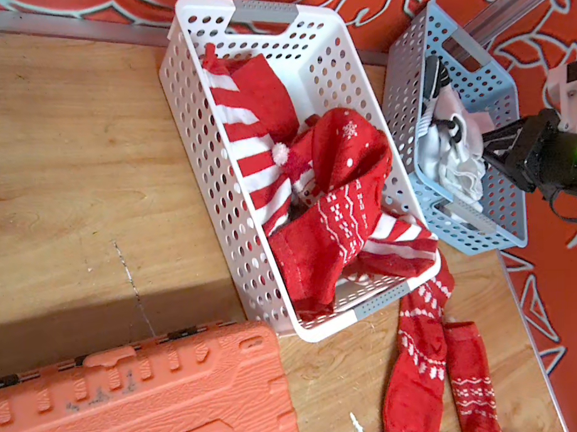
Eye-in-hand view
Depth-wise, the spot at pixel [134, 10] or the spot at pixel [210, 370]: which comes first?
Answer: the spot at pixel [210, 370]
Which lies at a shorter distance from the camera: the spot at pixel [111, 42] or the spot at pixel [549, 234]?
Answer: the spot at pixel [111, 42]
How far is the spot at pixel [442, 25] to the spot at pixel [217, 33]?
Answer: 38.9 centimeters
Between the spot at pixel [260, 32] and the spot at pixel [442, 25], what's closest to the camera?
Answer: the spot at pixel [260, 32]
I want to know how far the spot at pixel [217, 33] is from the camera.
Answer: 42.3 centimeters
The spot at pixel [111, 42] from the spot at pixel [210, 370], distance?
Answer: 32.3 centimeters
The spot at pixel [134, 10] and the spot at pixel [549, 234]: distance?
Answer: 67.6 centimeters
